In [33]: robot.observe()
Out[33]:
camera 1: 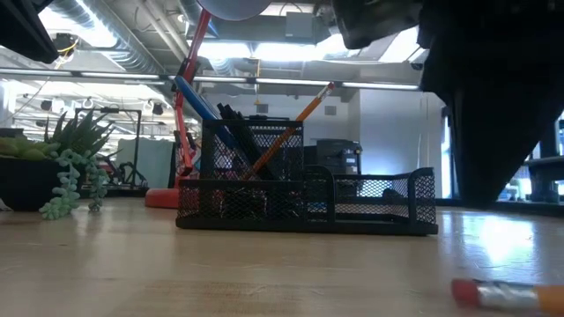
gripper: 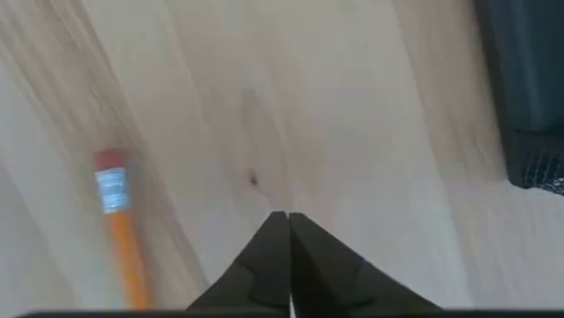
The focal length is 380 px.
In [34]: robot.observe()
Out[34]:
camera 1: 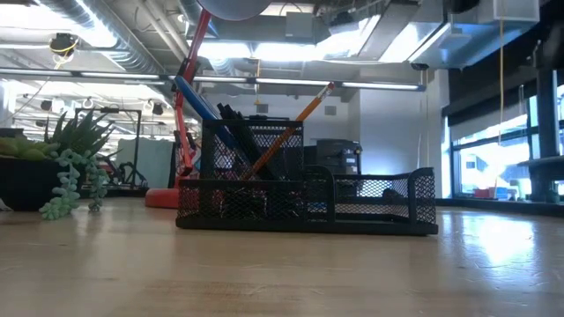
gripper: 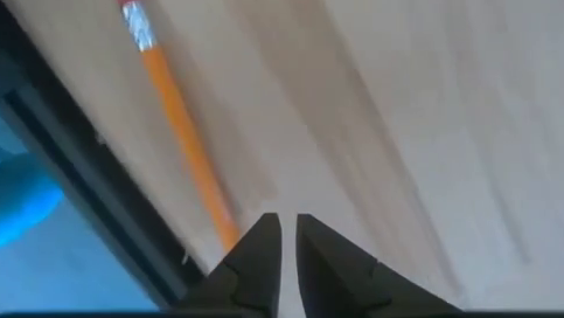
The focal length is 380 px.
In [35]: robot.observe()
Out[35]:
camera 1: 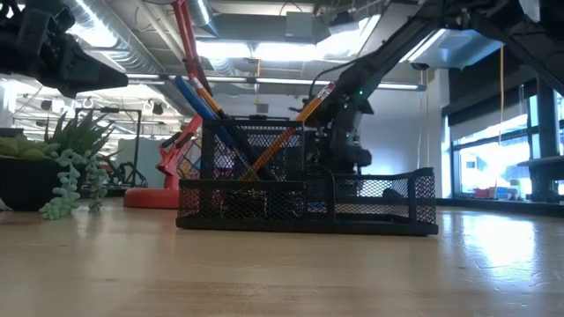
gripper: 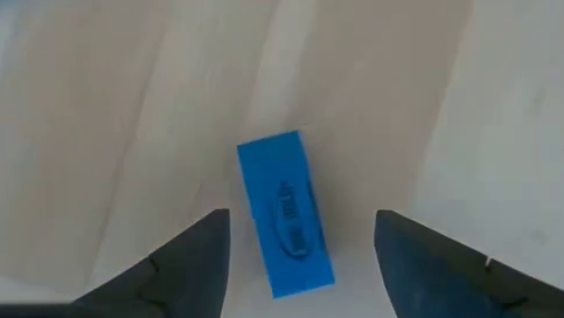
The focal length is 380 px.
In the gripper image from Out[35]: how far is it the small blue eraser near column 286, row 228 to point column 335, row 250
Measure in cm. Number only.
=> 2.4
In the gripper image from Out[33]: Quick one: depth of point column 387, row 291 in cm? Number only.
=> 6.2
